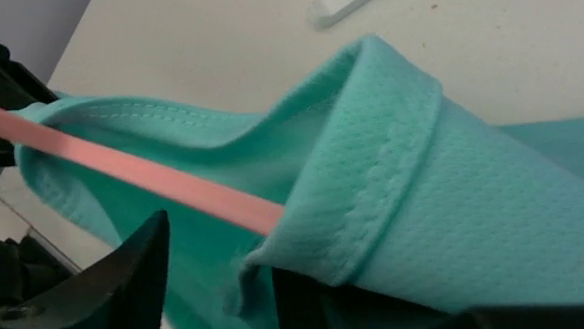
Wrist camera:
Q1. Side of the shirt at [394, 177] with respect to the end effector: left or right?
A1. right

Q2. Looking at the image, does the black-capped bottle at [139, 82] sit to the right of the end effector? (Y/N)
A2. Not found.

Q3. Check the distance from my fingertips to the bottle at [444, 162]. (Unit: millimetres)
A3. Can't see any bottle.

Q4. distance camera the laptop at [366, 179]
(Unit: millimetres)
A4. Can't see any laptop.

